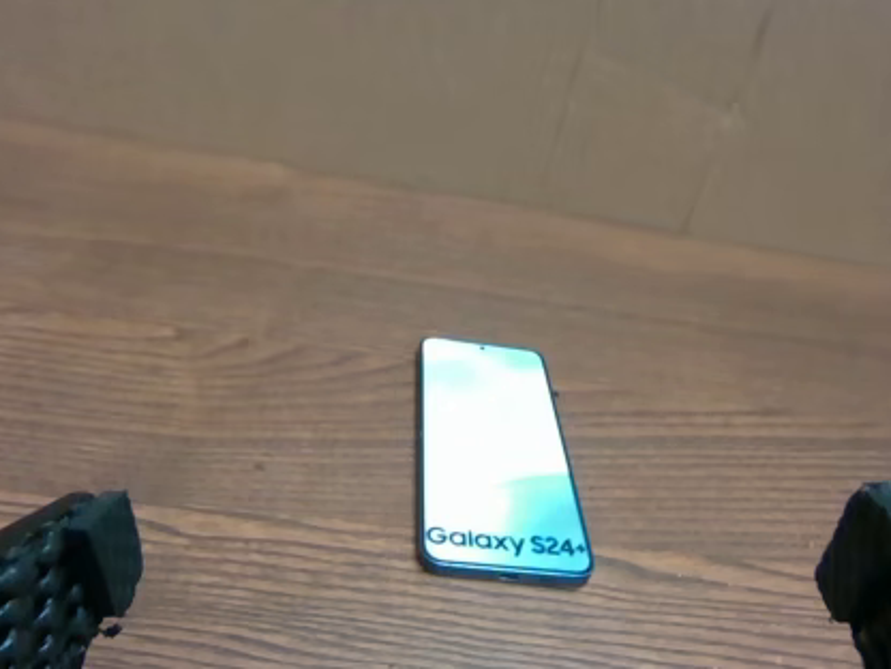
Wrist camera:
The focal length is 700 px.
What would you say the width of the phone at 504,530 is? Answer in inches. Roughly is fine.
3
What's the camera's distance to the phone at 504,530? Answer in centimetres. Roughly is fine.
30
